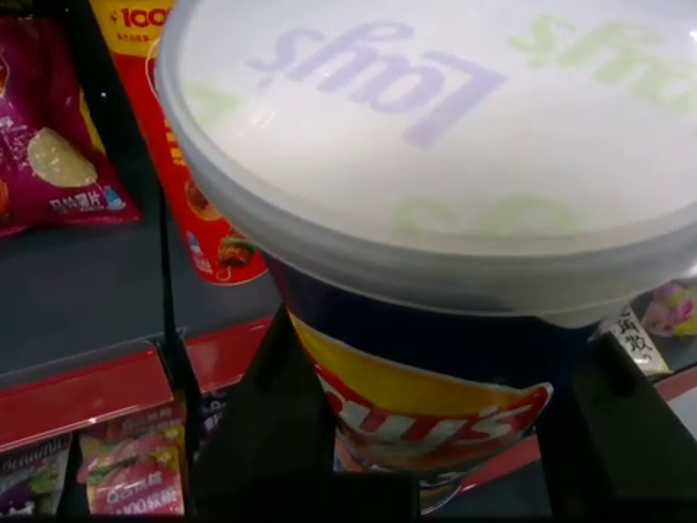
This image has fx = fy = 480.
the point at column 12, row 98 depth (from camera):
388 millimeters
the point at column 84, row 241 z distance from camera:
421 millimeters
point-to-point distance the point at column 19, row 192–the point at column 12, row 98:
72 millimeters
